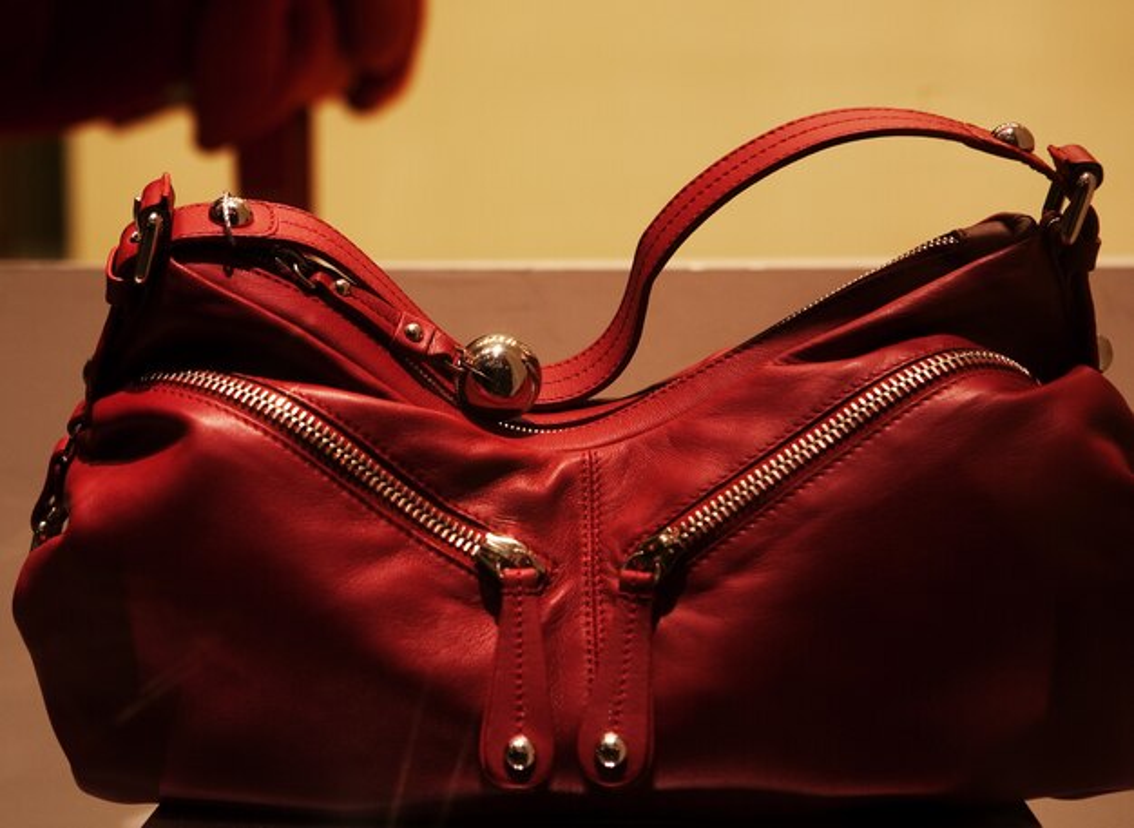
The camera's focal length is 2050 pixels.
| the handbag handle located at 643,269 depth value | 71.0 cm. |
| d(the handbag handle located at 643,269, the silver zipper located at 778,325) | 5.1 cm. |
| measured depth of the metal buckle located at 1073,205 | 68.2 cm. |
